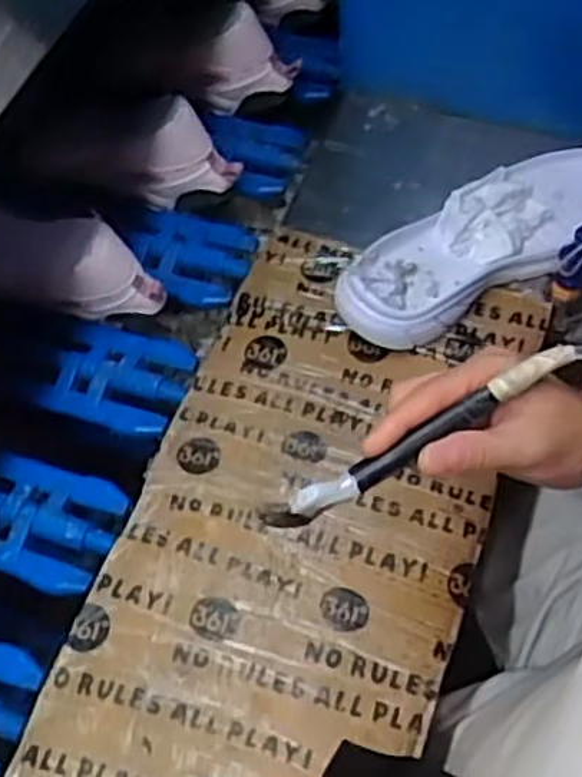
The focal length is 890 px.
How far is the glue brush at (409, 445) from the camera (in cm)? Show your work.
Edges: (269, 526), (575, 350)
True size across the view ≈ 18.3 cm
Size in the image = √((575 − 269)² + (526 − 350)²) = 353 px
Depth = focal length × true size ÷ size in the image = 890 × 18.3 ÷ 353 = 46.1 cm
